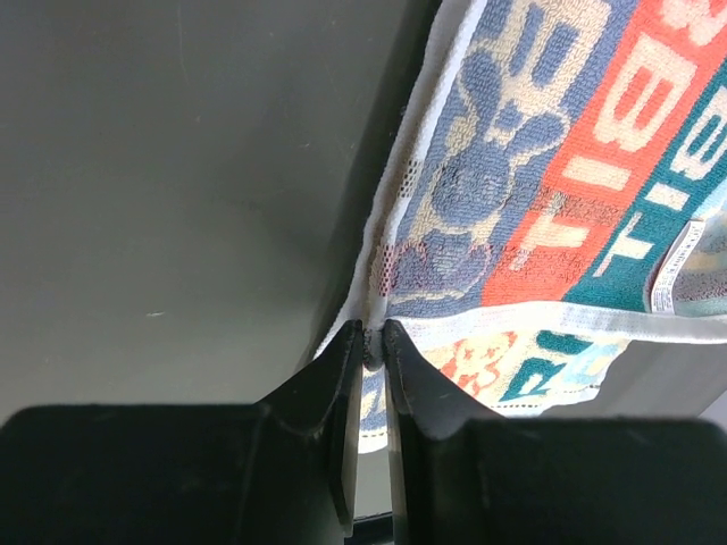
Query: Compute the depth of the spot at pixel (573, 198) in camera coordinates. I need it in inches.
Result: About 6.7 inches.
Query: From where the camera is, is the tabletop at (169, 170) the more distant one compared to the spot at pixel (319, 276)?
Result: No.
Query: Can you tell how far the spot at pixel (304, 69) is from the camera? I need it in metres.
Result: About 0.109 metres.
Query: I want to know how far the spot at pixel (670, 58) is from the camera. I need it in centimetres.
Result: About 15.0 centimetres.
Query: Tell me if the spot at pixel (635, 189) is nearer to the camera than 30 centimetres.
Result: Yes.
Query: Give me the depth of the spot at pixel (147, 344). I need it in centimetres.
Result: About 13.3 centimetres.
